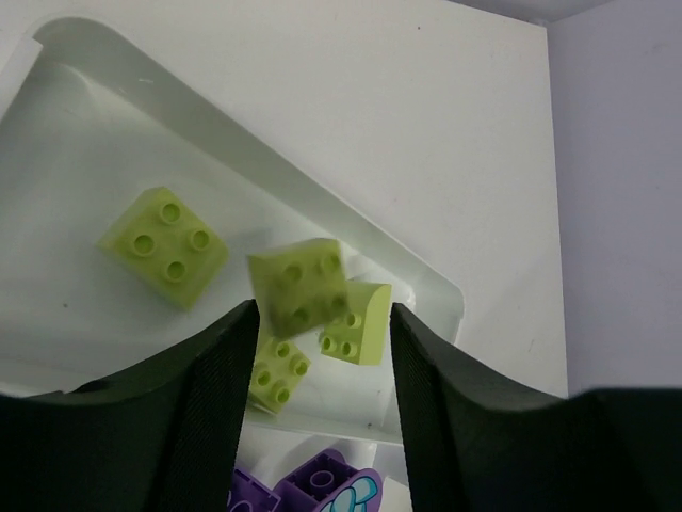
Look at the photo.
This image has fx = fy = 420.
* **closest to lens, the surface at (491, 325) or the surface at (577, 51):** the surface at (491, 325)
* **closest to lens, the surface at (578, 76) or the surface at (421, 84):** the surface at (421, 84)
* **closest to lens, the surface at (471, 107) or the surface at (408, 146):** the surface at (408, 146)
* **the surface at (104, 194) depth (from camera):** 16.2 centimeters
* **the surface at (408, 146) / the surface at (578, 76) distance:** 34.9 centimeters
